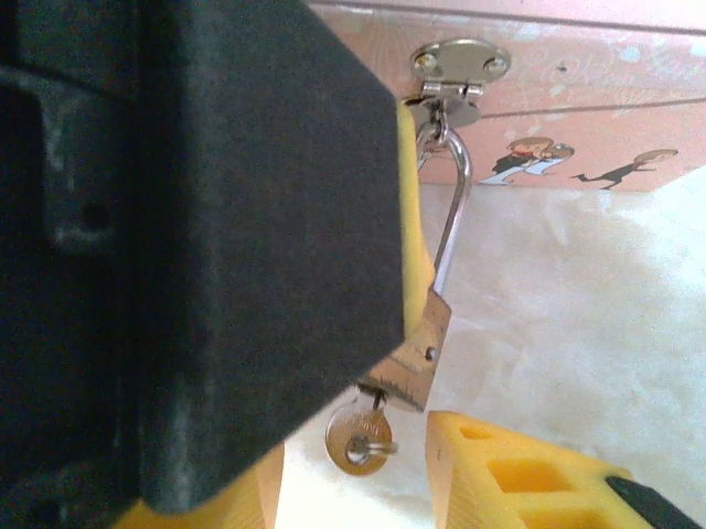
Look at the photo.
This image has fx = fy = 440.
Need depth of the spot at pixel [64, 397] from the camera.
Approx. 3.9 centimeters.

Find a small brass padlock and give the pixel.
[425, 351]

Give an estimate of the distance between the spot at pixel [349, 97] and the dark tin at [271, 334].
Not in view.

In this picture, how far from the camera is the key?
Approx. 8.6 centimeters.

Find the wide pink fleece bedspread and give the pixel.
Wide pink fleece bedspread not found.

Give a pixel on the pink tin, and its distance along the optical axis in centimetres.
[574, 121], 12.1 centimeters

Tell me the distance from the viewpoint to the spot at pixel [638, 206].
Approx. 18.4 centimeters.

